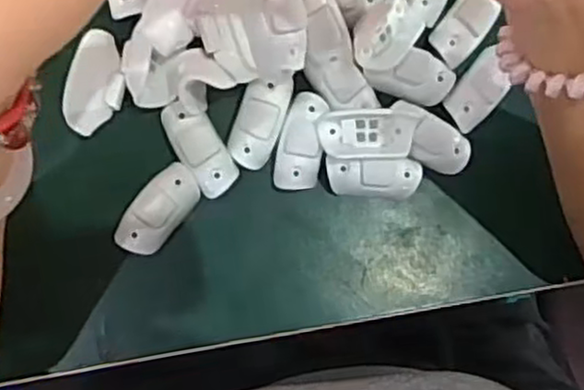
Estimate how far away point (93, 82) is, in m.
0.365
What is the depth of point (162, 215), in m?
0.372
